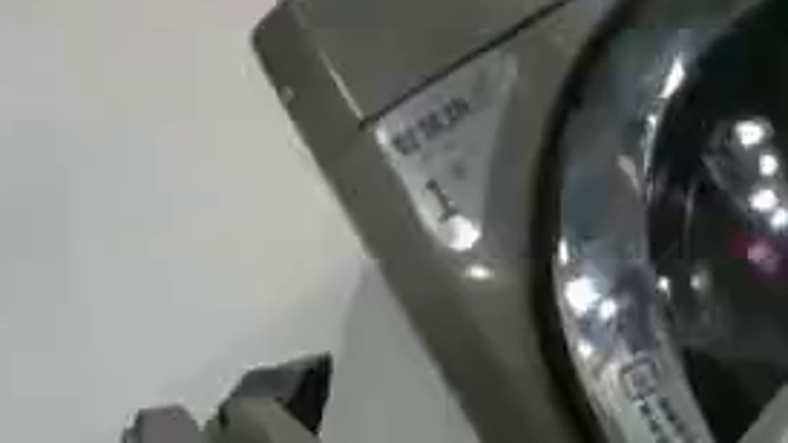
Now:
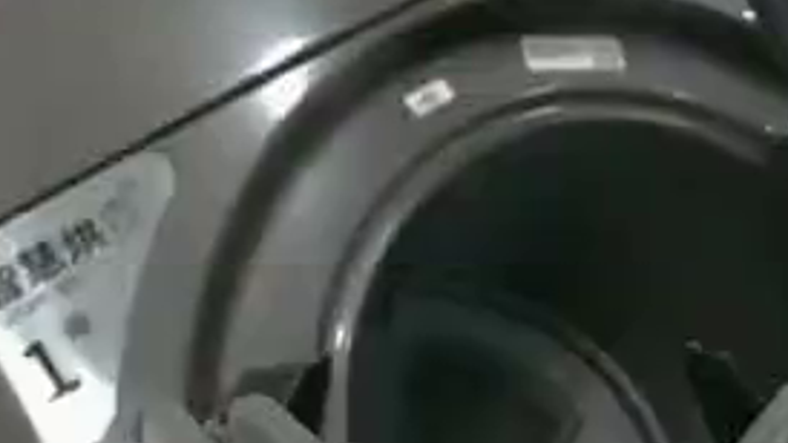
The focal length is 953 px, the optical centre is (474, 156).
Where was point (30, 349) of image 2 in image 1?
[428, 184]
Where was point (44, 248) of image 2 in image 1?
[433, 117]
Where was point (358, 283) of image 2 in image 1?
[651, 149]
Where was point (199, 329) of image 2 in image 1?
[538, 177]
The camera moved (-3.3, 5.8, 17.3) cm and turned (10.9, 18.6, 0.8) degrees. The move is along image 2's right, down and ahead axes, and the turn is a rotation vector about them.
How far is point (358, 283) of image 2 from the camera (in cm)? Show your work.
Match in image 1: (651, 149)
Lens distortion: small
With the camera's turn undone = (651, 149) rotated by (-10.9, -18.6, -0.8) degrees = (339, 333)
Parallax in y = 333 - 283 = 50 px
Pixels from centre = 333 - 156 = 177 px
Depth = (focal length · move down - pixels from centre · move ahead) / parallax = (953 · 5.8 - 177 · 17.3) / 50 = (5527.4 - 3062.1) / 50 = 2465.3 / 50 = 49.3 cm
